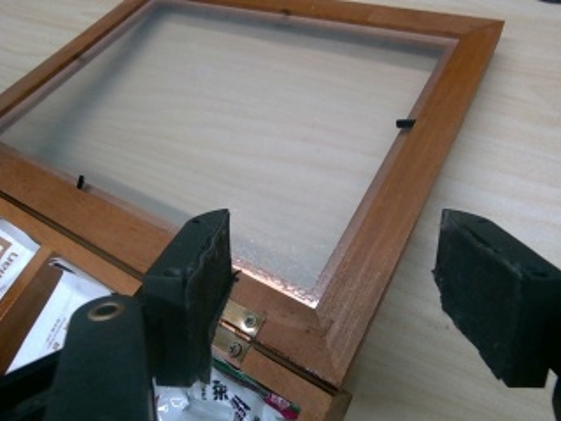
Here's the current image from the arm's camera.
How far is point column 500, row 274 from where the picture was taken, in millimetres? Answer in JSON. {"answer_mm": 71}
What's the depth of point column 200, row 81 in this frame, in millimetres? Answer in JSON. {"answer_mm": 256}
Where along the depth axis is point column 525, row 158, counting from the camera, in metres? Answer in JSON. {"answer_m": 0.172}
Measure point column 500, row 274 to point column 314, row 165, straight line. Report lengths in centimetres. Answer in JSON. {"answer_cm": 13.9}
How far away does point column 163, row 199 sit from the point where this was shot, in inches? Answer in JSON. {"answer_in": 8.7}
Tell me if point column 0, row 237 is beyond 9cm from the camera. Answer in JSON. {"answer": true}
